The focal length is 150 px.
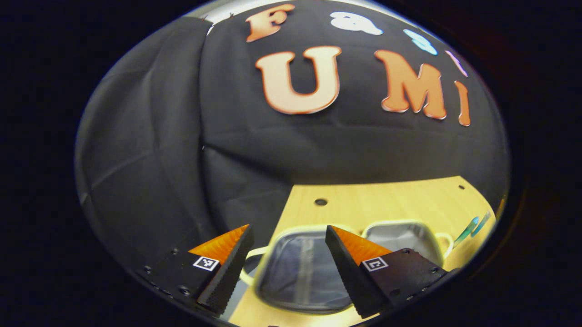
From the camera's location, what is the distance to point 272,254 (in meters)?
0.292

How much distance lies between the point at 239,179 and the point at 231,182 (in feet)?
0.149

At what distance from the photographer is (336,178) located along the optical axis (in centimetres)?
68.0

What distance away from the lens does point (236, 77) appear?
506 millimetres

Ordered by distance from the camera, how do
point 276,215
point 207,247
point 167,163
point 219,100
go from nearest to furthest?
point 207,247, point 167,163, point 219,100, point 276,215

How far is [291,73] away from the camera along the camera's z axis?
1.616 feet

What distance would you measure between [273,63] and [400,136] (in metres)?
0.672

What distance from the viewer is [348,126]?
1.768ft

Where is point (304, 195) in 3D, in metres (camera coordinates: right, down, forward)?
(0.067, 0.155, 0.662)

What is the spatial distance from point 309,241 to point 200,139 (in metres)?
0.651

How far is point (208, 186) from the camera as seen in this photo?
0.646m

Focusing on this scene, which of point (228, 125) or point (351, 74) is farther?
point (228, 125)

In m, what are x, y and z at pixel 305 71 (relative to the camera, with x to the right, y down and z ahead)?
(0.064, -0.445, 0.484)

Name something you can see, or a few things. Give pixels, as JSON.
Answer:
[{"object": "case handle", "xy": [249, 265]}]

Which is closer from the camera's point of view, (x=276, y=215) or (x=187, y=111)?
(x=187, y=111)

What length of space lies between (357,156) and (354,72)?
42.2 cm

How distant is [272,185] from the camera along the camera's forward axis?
0.742 m

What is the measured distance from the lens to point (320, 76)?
0.473 meters
